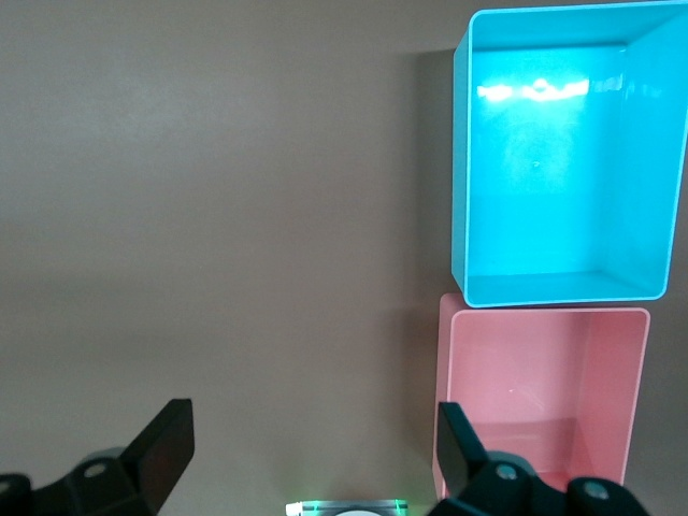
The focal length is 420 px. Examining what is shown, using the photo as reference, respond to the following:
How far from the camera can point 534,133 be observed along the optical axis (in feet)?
1.671

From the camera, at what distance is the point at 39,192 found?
510 millimetres

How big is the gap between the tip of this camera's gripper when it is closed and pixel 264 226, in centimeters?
38.0

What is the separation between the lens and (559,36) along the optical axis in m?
0.450

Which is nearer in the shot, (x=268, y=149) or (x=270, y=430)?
(x=268, y=149)

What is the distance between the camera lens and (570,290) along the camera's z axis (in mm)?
487

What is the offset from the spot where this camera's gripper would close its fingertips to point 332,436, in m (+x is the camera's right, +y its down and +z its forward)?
(-0.009, 0.195, 0.433)

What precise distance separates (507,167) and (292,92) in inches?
10.87

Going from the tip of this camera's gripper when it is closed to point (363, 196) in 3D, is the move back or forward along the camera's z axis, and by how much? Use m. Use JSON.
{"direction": "forward", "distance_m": 0.347}

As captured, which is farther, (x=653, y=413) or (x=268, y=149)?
(x=653, y=413)

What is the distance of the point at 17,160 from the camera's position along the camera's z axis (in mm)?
501

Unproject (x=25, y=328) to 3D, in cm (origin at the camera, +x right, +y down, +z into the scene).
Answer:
(-43.1, 9.2, 55.2)

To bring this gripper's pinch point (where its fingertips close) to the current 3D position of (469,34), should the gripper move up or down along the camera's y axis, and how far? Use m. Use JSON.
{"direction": "up", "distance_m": 0.272}

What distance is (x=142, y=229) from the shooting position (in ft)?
1.709

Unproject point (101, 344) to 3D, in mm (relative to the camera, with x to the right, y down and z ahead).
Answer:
(-332, 115, 559)

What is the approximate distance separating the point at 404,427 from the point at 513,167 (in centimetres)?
38.5

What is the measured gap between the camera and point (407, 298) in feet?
1.785

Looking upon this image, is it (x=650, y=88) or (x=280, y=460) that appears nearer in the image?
(x=650, y=88)

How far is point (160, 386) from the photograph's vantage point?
57.3 centimetres

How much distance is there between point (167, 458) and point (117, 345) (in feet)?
1.654

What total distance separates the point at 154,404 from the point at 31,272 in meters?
0.237

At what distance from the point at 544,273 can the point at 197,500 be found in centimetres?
59.7

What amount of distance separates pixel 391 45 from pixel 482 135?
15.0 centimetres

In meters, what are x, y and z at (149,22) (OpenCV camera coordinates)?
(-0.223, -0.270, 0.468)

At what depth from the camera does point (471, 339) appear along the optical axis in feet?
1.844
